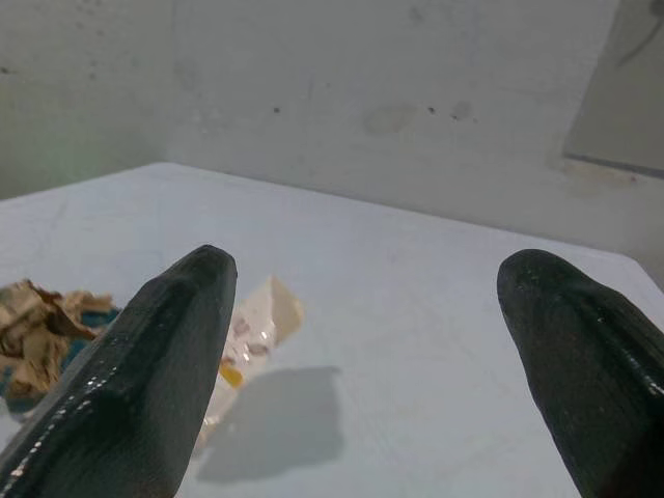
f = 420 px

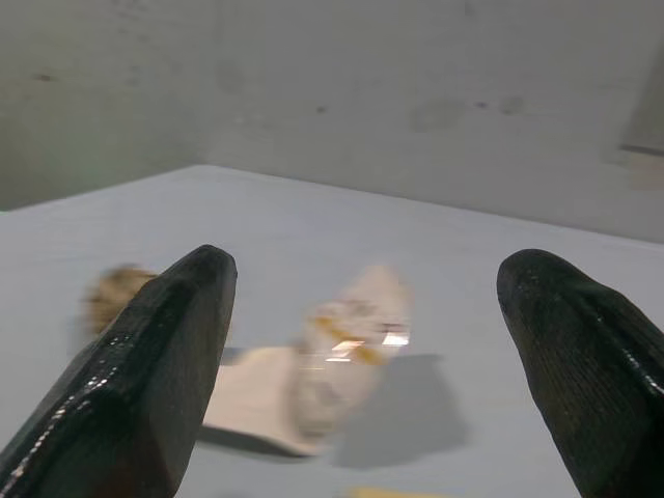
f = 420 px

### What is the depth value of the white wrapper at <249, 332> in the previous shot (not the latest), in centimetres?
23.4 cm.

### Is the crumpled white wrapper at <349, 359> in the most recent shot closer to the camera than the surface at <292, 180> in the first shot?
Yes.

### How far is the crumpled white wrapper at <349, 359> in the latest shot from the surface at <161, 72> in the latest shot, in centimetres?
76.4 cm.

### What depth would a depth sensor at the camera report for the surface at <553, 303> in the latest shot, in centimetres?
7.8 cm.

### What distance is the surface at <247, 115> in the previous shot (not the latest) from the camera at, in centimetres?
79.2 cm.

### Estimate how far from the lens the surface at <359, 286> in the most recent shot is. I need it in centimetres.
24.3 cm.

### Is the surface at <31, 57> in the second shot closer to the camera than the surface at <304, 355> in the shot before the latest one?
No.

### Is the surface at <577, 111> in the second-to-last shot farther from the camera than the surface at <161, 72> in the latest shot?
No.

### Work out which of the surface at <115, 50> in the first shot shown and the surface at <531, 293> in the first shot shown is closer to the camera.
The surface at <531, 293> in the first shot shown.

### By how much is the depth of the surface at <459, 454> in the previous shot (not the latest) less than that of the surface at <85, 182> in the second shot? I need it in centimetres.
65.2 cm.

